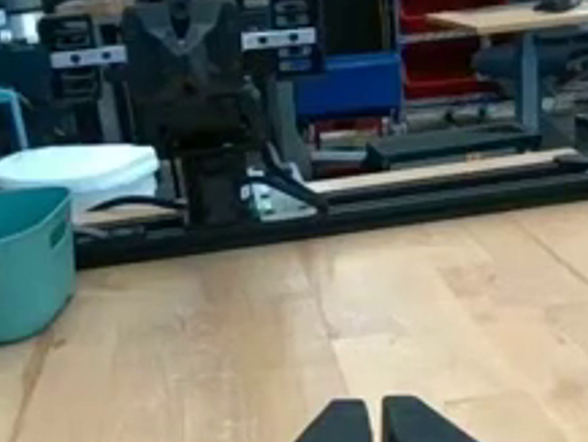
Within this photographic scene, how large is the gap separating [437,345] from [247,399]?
0.405ft

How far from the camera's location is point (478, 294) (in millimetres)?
609

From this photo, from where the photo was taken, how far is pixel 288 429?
1.521 feet

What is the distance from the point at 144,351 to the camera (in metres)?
0.58

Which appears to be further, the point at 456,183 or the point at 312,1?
the point at 456,183

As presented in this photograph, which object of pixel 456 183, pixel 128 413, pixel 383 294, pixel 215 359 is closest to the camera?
pixel 128 413

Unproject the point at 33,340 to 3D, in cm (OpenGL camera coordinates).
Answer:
(-18.3, -8.4, -61.4)

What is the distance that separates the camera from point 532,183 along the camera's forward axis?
78.8 centimetres

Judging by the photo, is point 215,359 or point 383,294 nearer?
point 215,359

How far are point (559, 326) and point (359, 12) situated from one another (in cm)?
343.6

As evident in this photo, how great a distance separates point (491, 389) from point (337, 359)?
0.10 m

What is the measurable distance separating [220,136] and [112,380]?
0.26 meters

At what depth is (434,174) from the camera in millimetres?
859

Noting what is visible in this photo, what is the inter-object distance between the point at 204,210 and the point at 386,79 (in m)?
2.77

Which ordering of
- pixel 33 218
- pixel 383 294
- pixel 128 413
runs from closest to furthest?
pixel 128 413 → pixel 383 294 → pixel 33 218

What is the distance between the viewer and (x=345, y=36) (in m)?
3.87

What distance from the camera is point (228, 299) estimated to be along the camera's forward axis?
0.65 m

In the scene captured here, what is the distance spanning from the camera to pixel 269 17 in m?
0.59

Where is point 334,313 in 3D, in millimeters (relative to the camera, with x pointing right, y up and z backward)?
(28, -64, -605)

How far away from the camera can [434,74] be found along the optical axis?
3.66 metres

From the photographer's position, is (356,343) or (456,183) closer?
(356,343)

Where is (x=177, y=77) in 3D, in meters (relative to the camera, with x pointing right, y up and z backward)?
(-0.070, 0.085, -0.536)

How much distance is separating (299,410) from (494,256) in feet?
0.84
